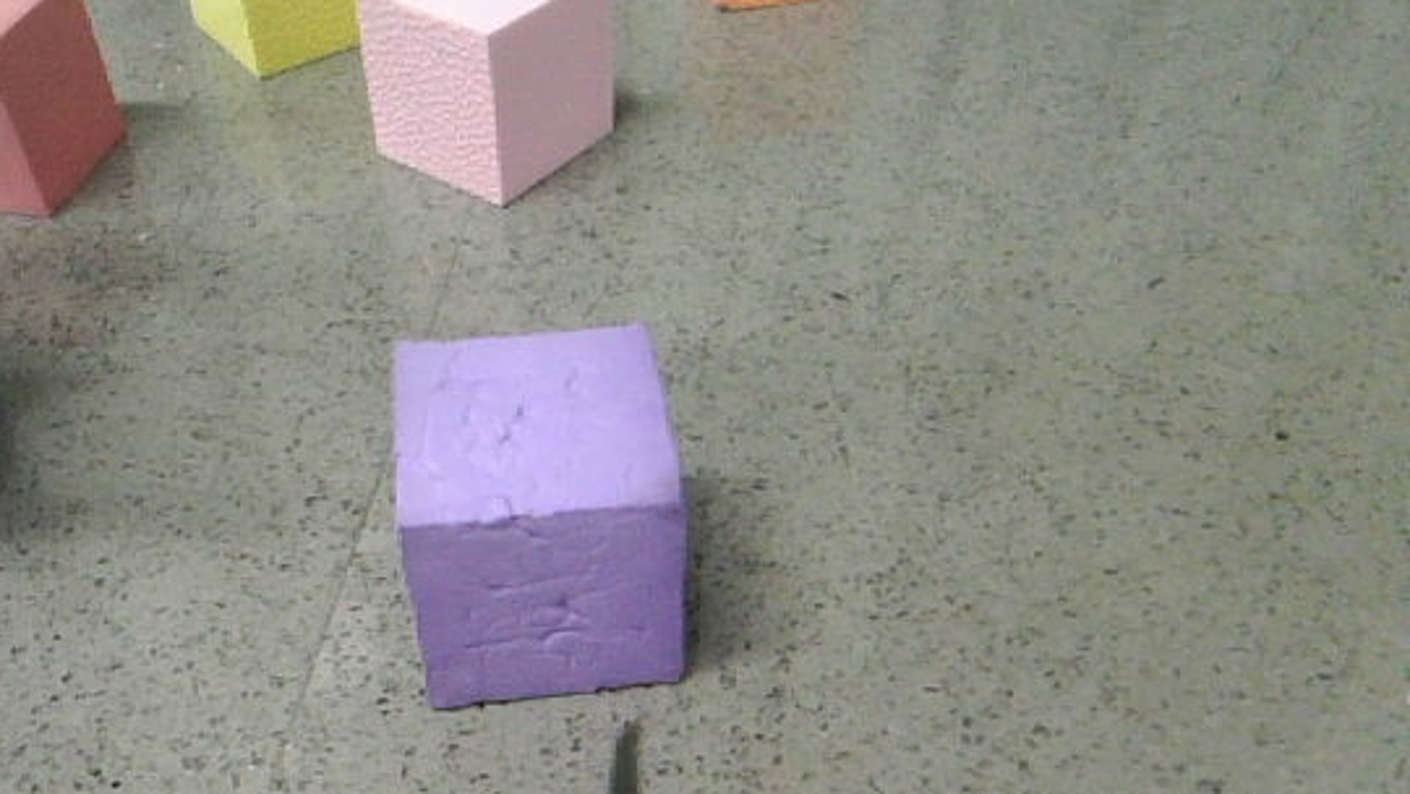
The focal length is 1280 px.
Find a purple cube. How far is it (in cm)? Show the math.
Position in the image: (536, 453)
Edge pixels: (527, 336), (555, 692)
Span in the image = sqrt((555 - 527)^2 + (692 - 336)^2) = 357 px
Actual span: about 8.1 cm
Depth = focal length * actual span / span in the image = 1280 * 8.1 / 357 = 29.0 cm
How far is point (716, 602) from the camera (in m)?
0.313
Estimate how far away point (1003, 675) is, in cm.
29.3
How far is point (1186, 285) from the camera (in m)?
0.389
